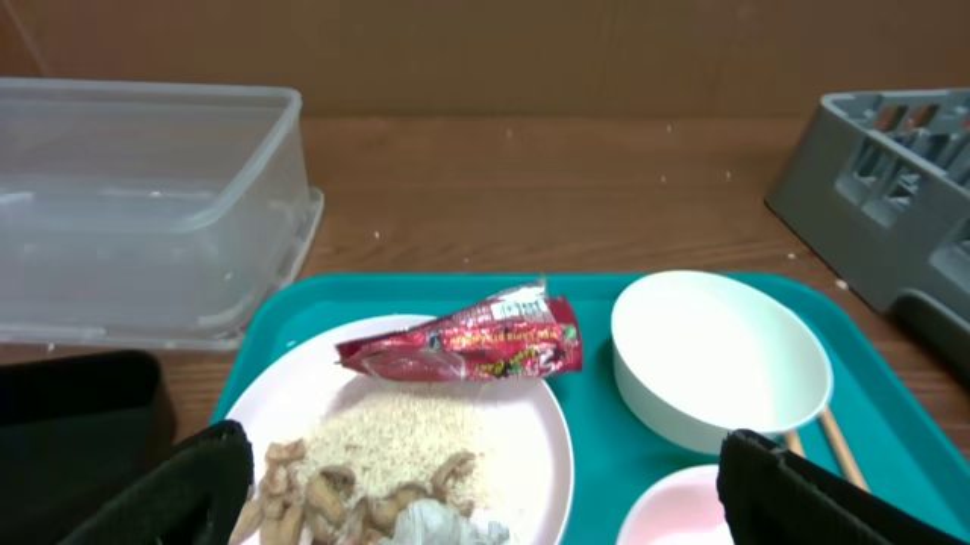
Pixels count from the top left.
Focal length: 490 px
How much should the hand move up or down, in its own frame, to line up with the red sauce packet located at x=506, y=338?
8.2 cm down
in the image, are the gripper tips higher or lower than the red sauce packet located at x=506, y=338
lower
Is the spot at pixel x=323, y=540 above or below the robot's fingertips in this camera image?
below
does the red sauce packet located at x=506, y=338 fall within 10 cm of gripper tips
no
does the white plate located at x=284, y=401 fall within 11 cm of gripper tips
no
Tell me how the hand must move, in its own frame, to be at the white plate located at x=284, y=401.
11.7 cm left, 12.1 cm down, 15.3 cm forward
